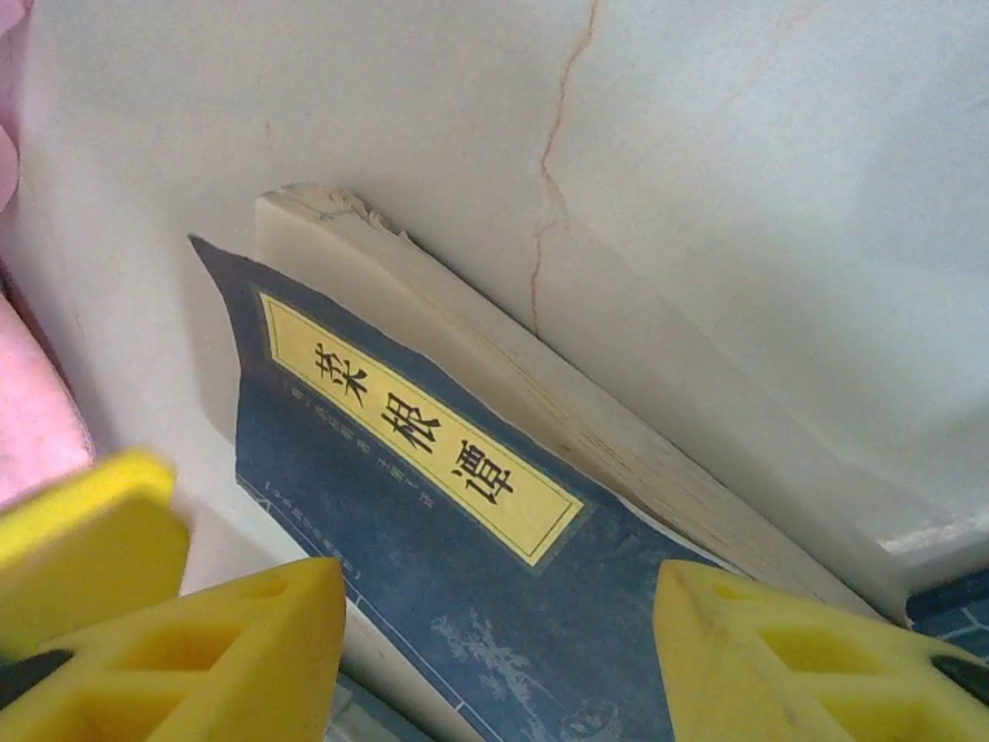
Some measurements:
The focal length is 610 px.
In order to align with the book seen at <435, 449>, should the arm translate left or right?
left
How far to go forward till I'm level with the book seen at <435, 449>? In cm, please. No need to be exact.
5 cm
